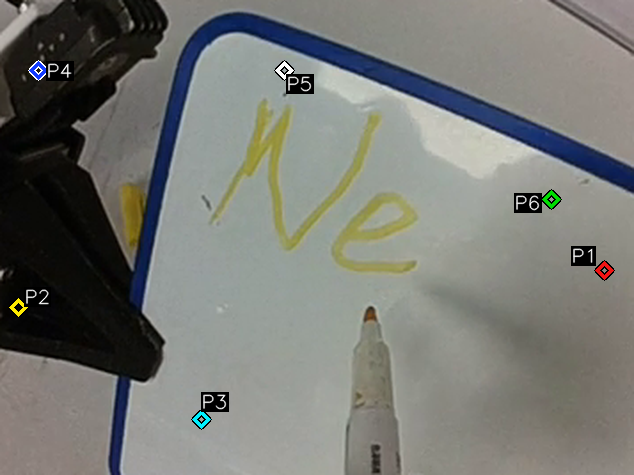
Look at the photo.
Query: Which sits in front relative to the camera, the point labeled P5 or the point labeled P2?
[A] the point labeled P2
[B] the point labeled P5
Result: B
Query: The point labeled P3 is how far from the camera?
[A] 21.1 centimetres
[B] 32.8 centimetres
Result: A
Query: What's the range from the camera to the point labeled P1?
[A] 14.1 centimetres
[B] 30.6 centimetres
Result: A
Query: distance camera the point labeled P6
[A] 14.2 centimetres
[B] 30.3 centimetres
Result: A
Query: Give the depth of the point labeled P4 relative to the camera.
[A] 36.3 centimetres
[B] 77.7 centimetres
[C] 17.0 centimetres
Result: C
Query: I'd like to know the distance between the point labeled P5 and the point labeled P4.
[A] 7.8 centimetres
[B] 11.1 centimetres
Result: A
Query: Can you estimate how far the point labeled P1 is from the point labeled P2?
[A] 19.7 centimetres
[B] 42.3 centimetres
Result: A
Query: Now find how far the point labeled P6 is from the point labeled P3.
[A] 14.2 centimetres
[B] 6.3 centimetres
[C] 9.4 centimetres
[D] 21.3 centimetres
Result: A
